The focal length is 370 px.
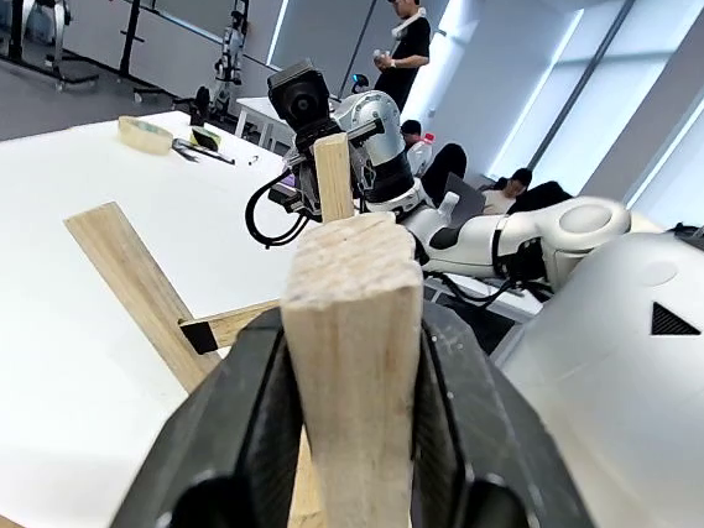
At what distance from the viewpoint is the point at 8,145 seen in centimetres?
66.7

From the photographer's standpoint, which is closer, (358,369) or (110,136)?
(358,369)

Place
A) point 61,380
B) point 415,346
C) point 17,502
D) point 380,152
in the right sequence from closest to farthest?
point 415,346 → point 17,502 → point 61,380 → point 380,152

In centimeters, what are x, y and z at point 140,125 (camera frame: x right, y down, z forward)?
(-50.2, -32.7, 94.2)

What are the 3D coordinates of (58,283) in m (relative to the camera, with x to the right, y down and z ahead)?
(-0.333, 0.024, 0.440)

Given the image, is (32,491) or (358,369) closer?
(358,369)

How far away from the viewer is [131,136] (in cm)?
93.1

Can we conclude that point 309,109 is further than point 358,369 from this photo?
Yes

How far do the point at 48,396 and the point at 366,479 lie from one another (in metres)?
0.350

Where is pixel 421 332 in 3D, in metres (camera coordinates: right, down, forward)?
(0.014, 0.014, 0.074)

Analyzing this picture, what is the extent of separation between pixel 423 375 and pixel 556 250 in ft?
1.067

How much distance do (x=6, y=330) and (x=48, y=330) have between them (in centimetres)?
3.1

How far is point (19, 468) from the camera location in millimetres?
262

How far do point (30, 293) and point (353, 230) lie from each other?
0.467 metres

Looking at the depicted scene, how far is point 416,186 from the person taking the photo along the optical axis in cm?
45.9

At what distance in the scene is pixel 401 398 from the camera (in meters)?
0.074

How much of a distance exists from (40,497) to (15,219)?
0.403 meters

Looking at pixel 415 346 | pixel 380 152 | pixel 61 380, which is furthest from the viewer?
pixel 380 152

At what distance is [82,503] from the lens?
0.258 metres

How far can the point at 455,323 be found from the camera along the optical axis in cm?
7.8

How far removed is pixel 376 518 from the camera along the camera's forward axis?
98mm

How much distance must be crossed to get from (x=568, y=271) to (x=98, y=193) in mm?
715

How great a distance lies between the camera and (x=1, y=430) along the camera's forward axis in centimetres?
27.8
